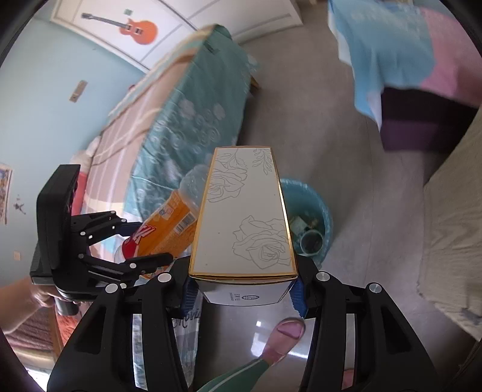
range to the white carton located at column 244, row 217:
0.102 m
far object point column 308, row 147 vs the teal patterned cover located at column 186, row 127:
point column 308, row 147
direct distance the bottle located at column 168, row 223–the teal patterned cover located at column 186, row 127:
0.450 m
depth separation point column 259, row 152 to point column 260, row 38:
0.947 m
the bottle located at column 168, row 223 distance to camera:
0.181 m
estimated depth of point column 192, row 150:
0.561 m
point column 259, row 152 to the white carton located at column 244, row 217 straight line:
0.060 m
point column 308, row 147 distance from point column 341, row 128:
0.156 m
